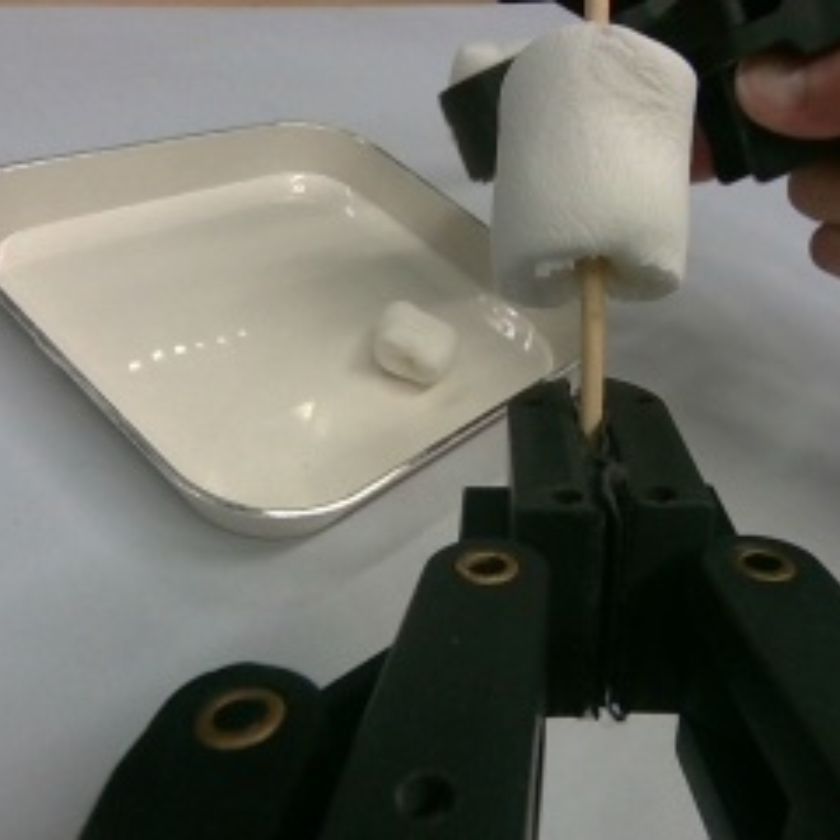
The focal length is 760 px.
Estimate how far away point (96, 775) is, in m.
0.137
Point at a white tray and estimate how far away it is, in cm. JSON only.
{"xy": [194, 260], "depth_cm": 24.2}
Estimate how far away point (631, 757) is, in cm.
17.2
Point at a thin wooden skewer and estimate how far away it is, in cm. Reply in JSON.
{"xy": [593, 267], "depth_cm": 11.9}
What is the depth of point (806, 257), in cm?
39.0
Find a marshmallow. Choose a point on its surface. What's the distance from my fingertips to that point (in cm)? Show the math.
Where the fingertips would meet: at (572, 471), depth: about 11.4 cm
Marshmallow: at (596, 89), depth: about 10.7 cm
Forward = object depth - fingertip depth = 10.7 - 11.4 = -0.7 cm
Right of the fingertips: about 0.3 cm
Down from the fingertips: about -5.4 cm
Distance = sqrt(forward^2 + right^2 + down^2) = sqrt((-0.7)^2 + 0.3^2 + (-5.4)^2) = 5.5 cm
